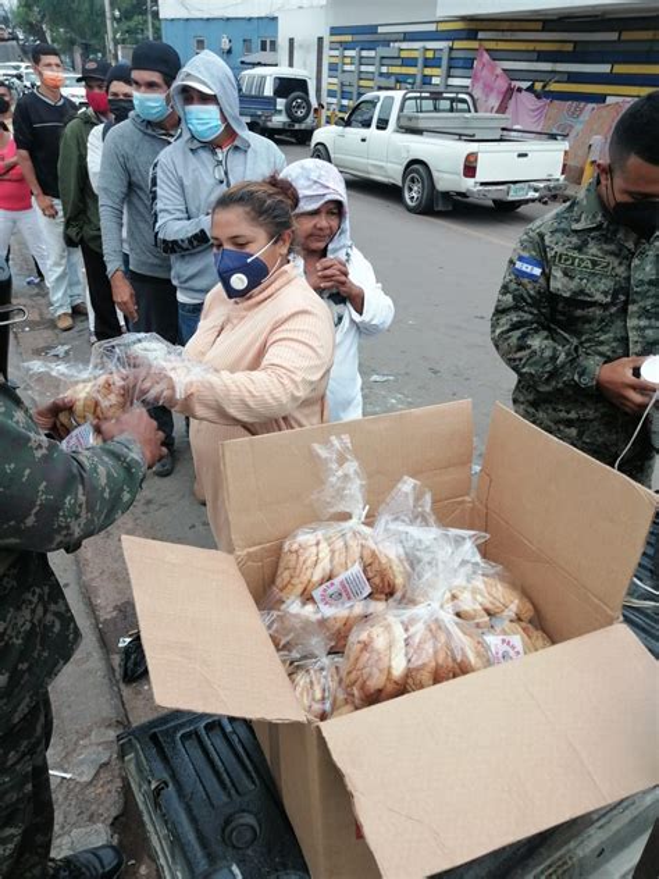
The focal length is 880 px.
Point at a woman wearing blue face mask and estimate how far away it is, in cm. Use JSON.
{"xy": [253, 335], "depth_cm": 237.6}
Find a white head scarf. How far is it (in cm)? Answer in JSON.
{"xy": [319, 194], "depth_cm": 276.0}
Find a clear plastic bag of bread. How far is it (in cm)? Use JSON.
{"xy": [114, 378], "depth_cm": 223.1}
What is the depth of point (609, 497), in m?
1.87
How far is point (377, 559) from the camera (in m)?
2.04
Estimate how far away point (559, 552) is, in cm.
203.4
